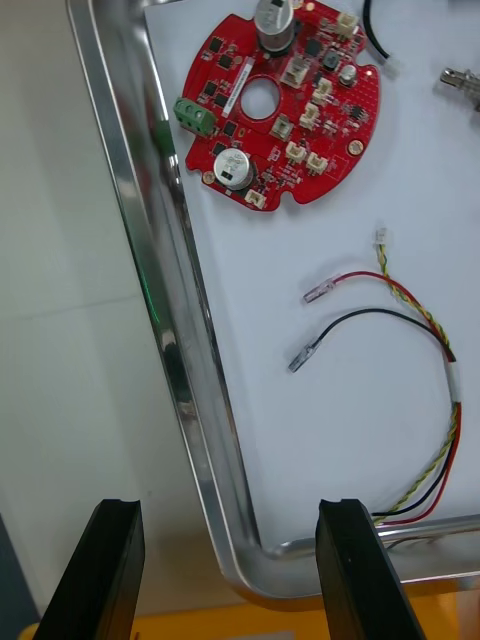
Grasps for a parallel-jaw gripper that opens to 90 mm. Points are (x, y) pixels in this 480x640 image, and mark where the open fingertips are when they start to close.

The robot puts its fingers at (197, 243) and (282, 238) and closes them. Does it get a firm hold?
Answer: No

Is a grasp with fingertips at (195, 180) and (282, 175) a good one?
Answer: Yes

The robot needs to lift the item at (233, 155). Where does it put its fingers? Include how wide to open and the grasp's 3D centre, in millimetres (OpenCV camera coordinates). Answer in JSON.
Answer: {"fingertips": [[210, 203], [267, 140]], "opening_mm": 38, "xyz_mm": [3, -68, 184]}

